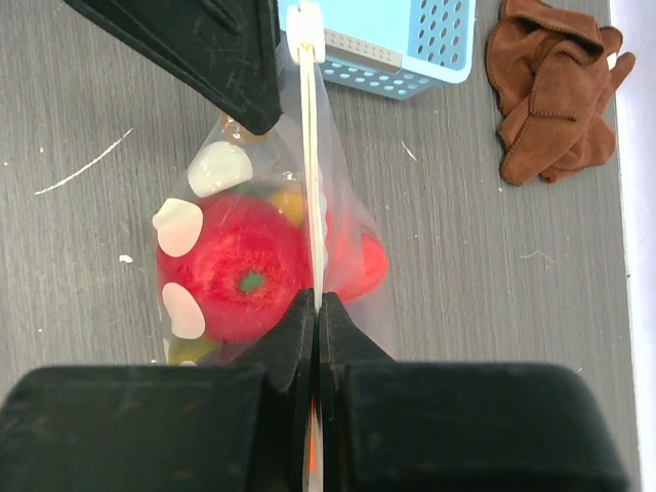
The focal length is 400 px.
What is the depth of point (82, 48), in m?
0.287
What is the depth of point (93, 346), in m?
0.287
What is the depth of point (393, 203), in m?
0.386
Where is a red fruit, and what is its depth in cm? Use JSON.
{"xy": [244, 269], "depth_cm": 18.1}
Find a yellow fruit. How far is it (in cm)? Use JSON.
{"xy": [290, 204], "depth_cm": 18.5}
